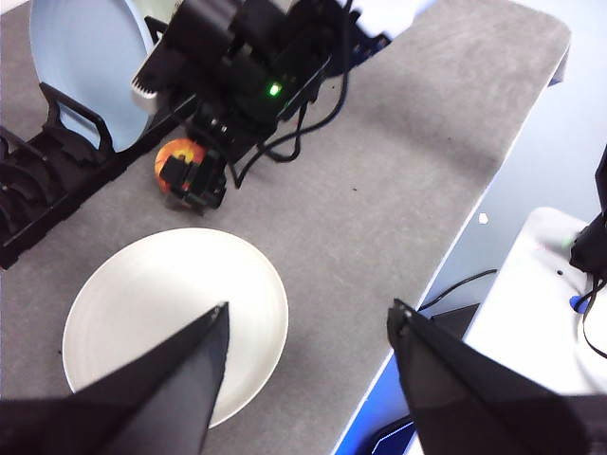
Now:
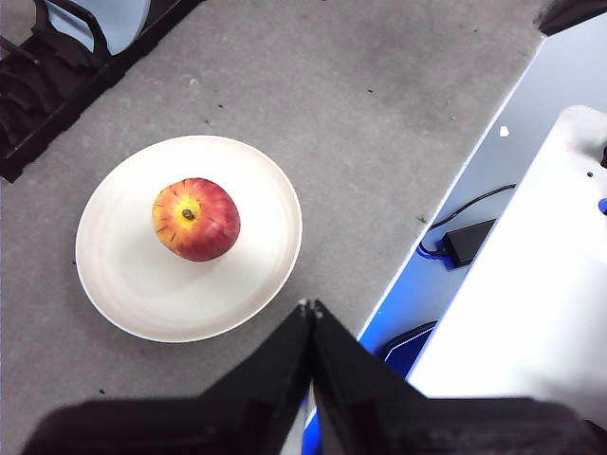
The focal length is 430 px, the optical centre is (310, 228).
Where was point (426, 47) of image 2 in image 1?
[404, 152]
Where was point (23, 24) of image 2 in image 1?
[34, 120]
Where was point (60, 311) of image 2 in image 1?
hidden
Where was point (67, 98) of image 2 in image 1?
[70, 190]
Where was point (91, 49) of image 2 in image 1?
[97, 147]
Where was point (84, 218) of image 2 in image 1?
[75, 307]
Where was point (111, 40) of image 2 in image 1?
[116, 139]
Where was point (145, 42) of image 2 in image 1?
[147, 141]
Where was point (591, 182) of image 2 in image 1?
[561, 280]
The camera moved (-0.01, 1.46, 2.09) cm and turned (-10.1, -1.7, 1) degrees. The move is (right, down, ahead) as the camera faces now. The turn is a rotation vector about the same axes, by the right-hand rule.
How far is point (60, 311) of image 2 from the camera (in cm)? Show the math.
Same point in image 1: hidden, so can't triangulate
Estimated depth ≈ 38.7 cm
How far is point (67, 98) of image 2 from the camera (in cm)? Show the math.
Same point in image 1: (70, 190)
Lens distortion: small
With the camera's turn undone = (70, 190) rotated by (10.1, 1.7, -1) degrees = (78, 117)
Shift in y = 117 - 98 = 19 px
Pixels from centre = 117 - 228 = -111 px
Depth = (focal length * move down - pixels from centre * move ahead) / shift = (430 * 1.46 - (-111) * 2.09) / 19 = (627.8 - (-231.99)) / 19 = 859.79 / 19 = 45.3 cm
